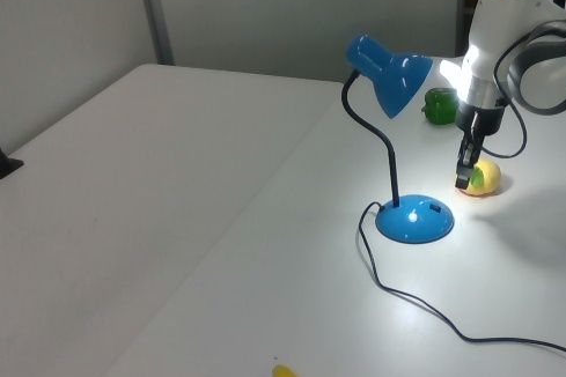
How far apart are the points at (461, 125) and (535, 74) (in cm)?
20.9
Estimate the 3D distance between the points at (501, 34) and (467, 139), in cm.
18.7
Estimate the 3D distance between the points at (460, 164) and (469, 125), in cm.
6.4
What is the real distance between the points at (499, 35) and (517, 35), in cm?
2.7
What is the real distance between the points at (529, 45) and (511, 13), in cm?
5.7
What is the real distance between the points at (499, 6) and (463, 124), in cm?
20.0
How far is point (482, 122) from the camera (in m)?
1.100
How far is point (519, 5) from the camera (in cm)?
97.2
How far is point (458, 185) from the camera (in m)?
1.215
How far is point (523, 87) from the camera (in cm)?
94.4
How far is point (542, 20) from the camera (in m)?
0.992
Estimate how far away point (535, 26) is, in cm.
100.0
